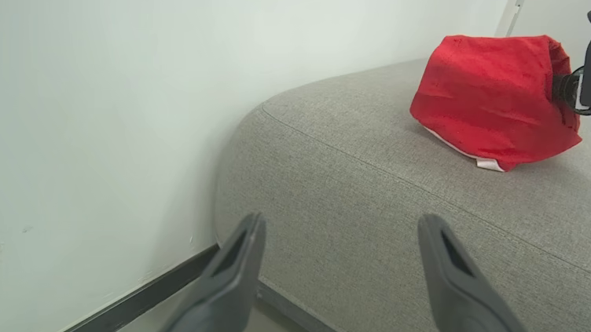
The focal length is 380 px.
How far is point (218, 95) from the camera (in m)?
0.496
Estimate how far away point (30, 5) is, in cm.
28.3
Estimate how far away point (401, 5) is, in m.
0.777
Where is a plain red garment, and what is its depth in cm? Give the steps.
Location: (484, 106)
Edges: (412, 102), (563, 103)
Span in pixels = √((563 - 412)² + (103 - 102)²) = 151 px
True span ≈ 14.7 cm
Depth = focal length × true span / span in pixels = 380 × 14.7 / 151 = 37.0 cm
